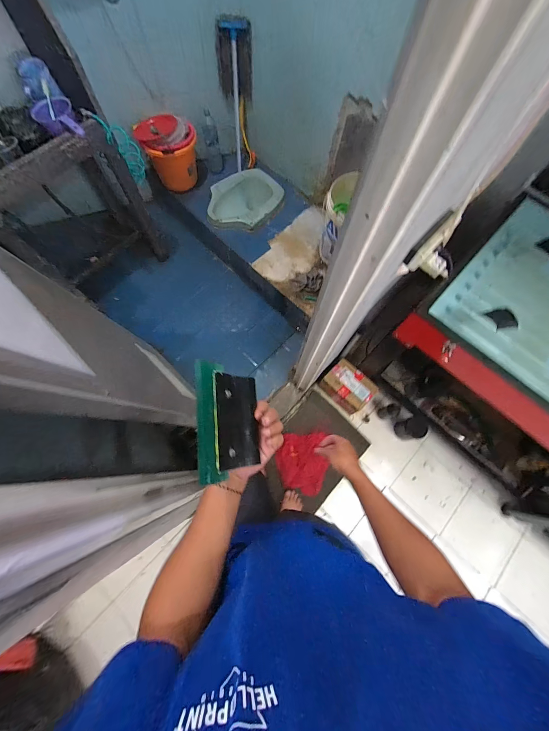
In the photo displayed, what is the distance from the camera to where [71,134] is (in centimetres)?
105.0

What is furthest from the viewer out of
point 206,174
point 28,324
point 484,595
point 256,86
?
point 206,174

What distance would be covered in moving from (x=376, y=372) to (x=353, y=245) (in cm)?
104.5

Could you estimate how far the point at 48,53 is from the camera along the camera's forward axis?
116.8 cm

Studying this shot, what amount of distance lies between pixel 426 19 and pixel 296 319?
133.5 cm

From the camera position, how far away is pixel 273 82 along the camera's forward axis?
1.557 meters

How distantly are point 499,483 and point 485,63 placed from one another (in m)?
1.724

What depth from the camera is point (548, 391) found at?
932 millimetres

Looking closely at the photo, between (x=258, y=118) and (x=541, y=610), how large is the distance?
312.9 cm

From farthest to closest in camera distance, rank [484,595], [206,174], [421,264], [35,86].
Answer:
1. [206,174]
2. [484,595]
3. [35,86]
4. [421,264]

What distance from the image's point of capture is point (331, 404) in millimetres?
1575

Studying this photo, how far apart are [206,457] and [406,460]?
4.749 feet

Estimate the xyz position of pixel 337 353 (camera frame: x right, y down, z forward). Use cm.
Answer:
(33.3, -6.5, 146.0)

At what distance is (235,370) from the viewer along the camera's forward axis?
1.708m

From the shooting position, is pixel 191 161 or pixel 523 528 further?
pixel 191 161

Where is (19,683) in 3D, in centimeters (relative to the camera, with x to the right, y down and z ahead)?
(-95.6, 119.2, 103.4)

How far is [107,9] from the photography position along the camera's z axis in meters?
1.193

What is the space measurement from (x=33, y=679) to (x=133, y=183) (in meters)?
2.154

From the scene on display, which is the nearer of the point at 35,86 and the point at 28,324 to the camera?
the point at 28,324

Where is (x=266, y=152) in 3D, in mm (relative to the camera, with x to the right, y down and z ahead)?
(-58, -1445, 1871)

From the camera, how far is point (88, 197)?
5.557 feet

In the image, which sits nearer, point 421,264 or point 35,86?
point 421,264

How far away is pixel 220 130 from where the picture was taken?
1.721 metres
